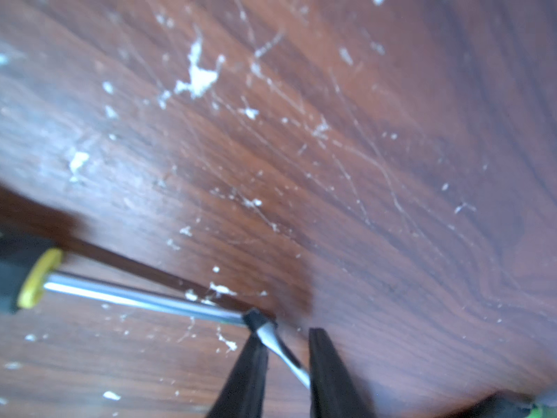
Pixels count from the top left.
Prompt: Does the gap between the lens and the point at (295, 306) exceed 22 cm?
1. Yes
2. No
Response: 2

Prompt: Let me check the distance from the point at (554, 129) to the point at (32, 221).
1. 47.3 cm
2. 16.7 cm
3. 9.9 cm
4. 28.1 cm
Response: 2

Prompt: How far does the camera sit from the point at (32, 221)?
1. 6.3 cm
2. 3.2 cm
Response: 1

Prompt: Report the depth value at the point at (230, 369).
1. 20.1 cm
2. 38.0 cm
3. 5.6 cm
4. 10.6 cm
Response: 4

